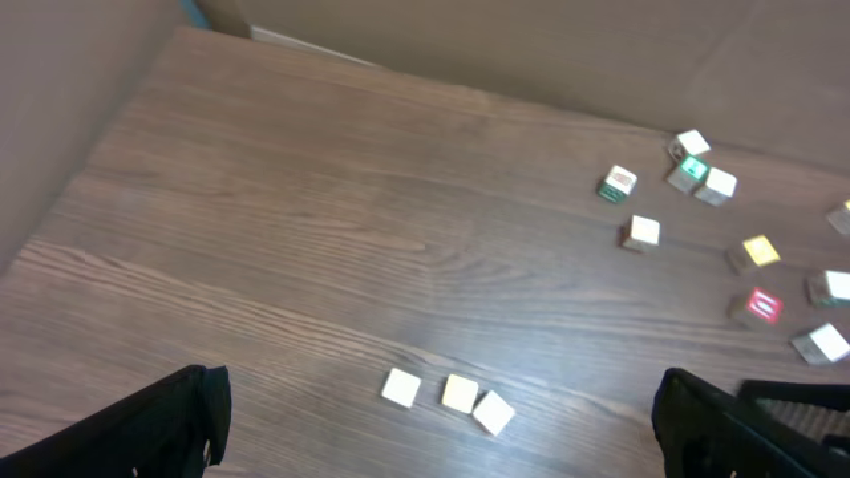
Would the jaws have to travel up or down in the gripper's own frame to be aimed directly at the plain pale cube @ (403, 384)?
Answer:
Down
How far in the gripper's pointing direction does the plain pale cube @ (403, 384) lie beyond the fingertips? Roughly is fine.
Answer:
25 centimeters
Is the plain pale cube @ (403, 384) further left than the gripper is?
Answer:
Yes
